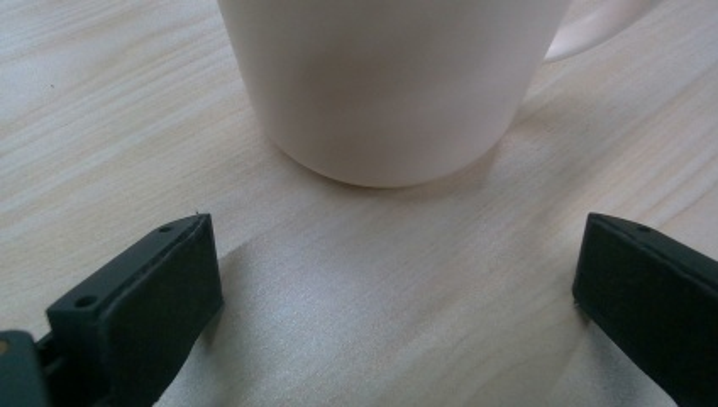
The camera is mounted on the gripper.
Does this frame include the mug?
yes

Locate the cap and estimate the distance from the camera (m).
not in view

